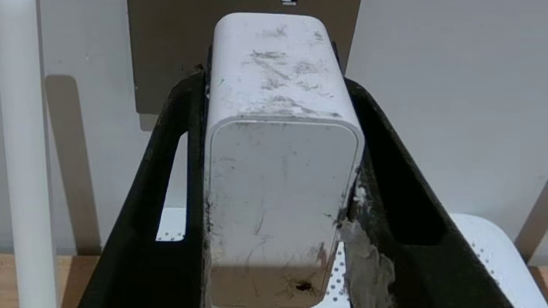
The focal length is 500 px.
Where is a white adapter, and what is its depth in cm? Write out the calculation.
Position in the image: (280, 152)
Endpoints: (204, 162), (359, 166)
Size in the image = √((359 − 204)² + (166 − 162)²) = 155 px
Actual size ≈ 3.0 cm
Depth = focal length × actual size ÷ size in the image = 500 × 3.0 ÷ 155 = 9.7 cm
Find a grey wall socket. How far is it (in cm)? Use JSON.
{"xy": [162, 37], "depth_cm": 18.8}
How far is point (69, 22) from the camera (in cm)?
19.5
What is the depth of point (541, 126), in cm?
22.6
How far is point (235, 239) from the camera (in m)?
0.11
